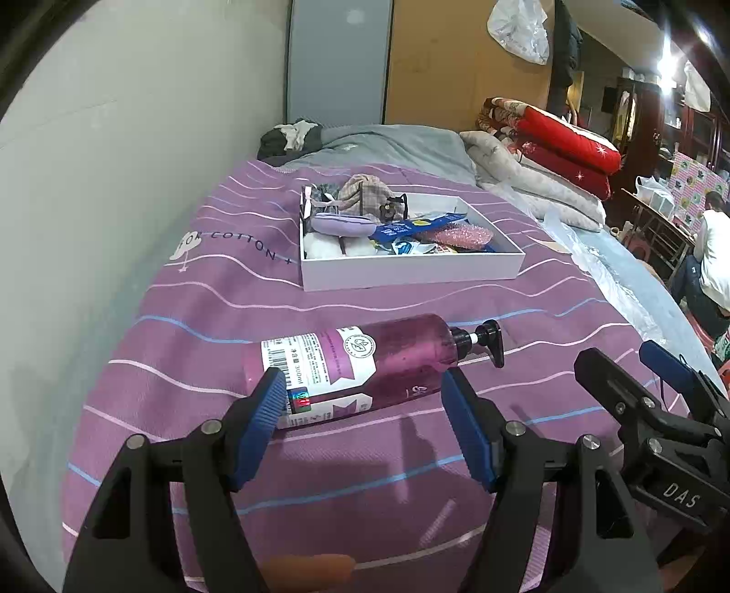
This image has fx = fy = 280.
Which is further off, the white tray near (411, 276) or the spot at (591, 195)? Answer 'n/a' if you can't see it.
spot at (591, 195)

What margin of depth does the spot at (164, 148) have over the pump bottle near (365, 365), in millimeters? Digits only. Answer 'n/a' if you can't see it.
206

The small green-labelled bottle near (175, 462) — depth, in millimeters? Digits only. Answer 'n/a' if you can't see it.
n/a

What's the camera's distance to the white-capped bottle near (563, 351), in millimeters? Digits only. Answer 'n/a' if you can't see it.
n/a

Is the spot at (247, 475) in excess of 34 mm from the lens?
Yes.

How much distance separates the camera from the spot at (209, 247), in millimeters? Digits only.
252

